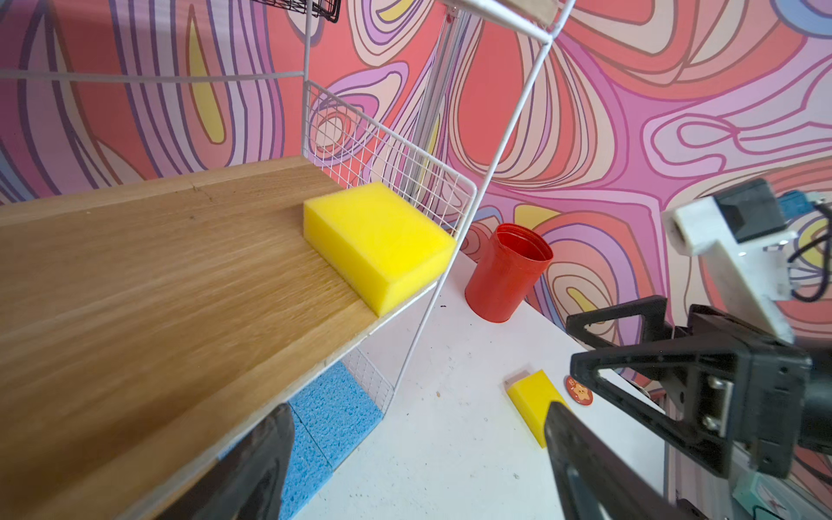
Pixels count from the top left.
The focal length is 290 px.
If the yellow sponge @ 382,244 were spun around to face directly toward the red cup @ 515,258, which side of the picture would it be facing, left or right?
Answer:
Right.
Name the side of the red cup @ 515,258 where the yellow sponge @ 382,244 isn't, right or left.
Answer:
Right.
